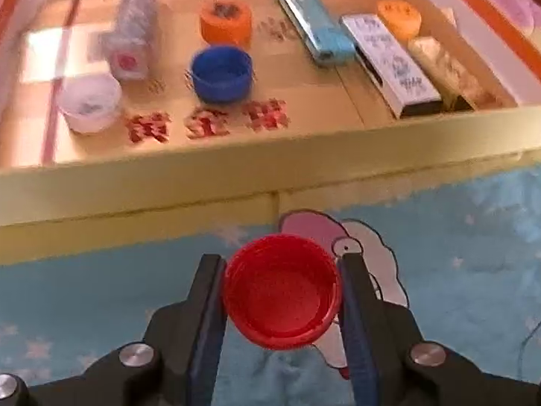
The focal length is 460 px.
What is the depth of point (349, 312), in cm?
10.0
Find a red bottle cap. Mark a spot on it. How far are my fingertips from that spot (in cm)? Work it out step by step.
Where the fingertips would meet: at (283, 268), depth: about 13.1 cm
Red bottle cap: at (282, 292), depth: about 11.7 cm
Forward = object depth - fingertip depth = 11.7 - 13.1 = -1.4 cm
Right of the fingertips: about 0.0 cm
Down from the fingertips: about 0.3 cm
Total distance = sqrt(forward^2 + right^2 + down^2) = sqrt((-1.4)^2 + 0.0^2 + 0.3^2) = 1.4 cm
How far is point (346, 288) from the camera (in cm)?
10.5
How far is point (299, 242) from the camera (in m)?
0.119
